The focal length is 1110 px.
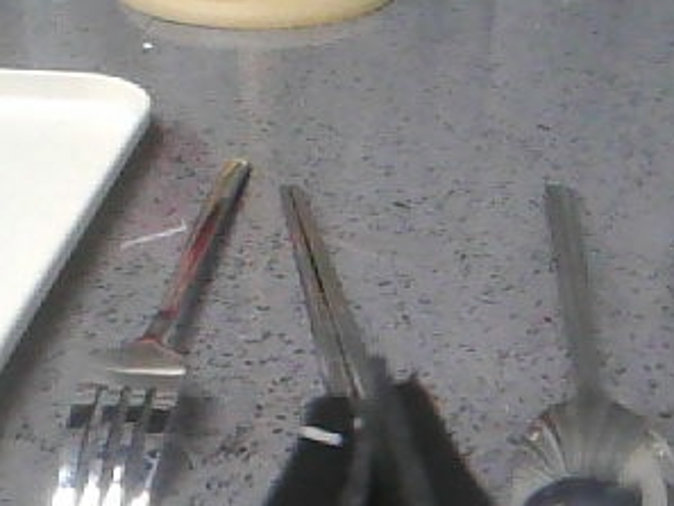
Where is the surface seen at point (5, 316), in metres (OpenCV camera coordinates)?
(-0.082, 0.015, 0.280)

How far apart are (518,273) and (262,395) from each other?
0.094 m

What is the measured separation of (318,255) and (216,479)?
99 millimetres

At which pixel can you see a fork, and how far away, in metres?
(139, 391), 0.273 metres

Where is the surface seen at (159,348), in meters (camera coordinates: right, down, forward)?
(-0.045, 0.024, 0.287)

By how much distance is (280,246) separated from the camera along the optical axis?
1.125 ft

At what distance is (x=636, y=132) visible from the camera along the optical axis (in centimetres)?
42.5

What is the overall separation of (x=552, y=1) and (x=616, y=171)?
8.66 inches

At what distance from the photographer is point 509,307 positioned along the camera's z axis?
0.312 meters

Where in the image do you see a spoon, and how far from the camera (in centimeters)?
[600,493], 24.5 centimeters

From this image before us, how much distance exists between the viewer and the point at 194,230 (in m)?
0.347

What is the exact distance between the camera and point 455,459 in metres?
0.098

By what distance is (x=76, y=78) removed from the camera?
428mm

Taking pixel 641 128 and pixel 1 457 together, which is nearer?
pixel 1 457

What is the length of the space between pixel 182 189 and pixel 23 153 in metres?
0.063

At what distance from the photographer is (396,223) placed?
1.167ft

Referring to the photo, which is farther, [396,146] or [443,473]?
[396,146]

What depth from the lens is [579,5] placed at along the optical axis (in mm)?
578
